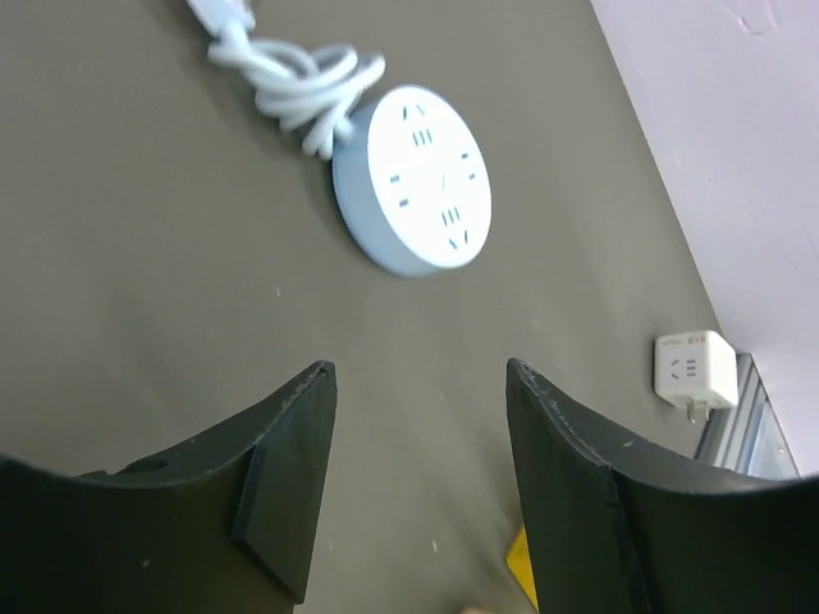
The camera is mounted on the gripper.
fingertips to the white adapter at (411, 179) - 15 cm
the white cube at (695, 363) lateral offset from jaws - 25 cm to the right
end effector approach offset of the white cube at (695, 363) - 17 cm
